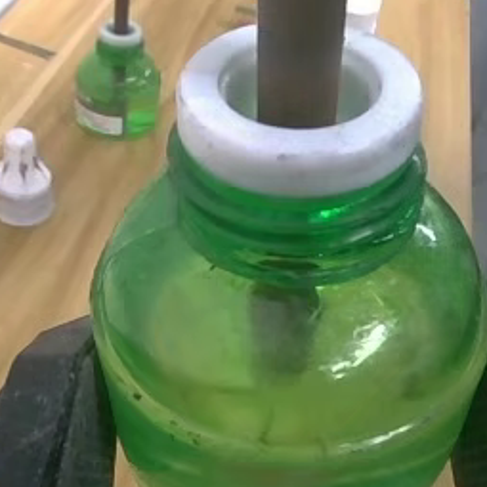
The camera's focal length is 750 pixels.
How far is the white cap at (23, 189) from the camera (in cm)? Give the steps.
Physical size ≈ 4.3 cm
Opposite edges: (23, 128), (23, 226)
Size in pixels = 226 − 128 = 98 px
Depth = focal length × physical size / size in pixels = 750 × 4.3 / 98 = 32.9 cm
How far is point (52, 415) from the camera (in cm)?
7.0
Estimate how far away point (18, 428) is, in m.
0.069
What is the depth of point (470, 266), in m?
0.077
